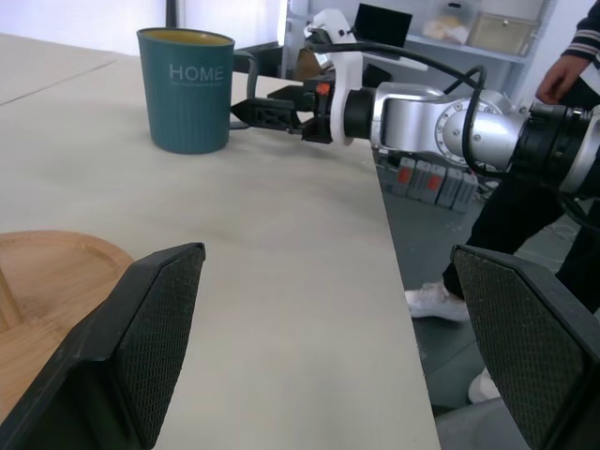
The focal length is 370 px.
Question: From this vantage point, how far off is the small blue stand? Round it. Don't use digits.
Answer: not in this picture

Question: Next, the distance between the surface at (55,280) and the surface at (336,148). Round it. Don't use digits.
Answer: thirty-one centimetres

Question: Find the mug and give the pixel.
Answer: (187,90)

